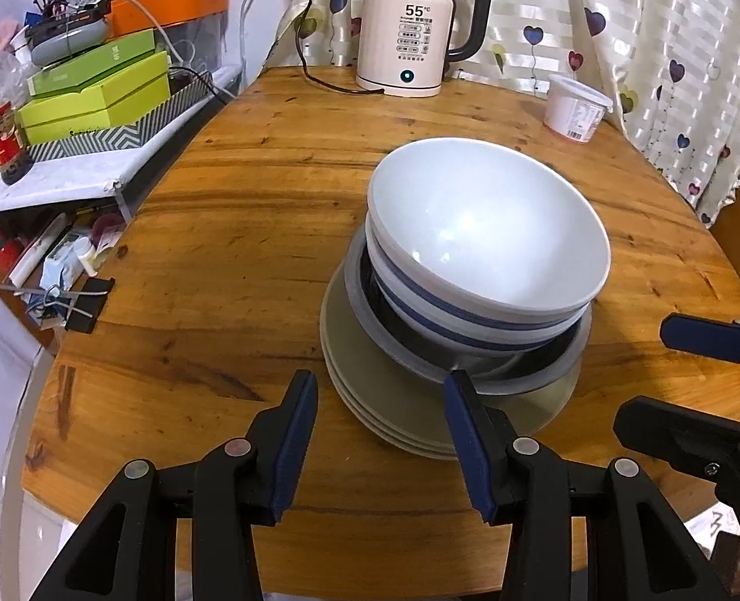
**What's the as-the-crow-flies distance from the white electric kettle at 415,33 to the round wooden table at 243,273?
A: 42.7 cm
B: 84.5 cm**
A

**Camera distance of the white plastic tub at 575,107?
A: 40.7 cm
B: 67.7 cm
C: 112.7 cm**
A

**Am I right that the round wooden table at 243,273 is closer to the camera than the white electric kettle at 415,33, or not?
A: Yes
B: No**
A

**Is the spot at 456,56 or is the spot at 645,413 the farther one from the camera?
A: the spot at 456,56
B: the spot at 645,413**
A

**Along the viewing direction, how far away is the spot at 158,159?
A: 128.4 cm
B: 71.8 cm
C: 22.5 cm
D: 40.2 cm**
D

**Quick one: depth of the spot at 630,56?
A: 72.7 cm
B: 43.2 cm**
B

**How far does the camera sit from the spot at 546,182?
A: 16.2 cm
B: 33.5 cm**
A

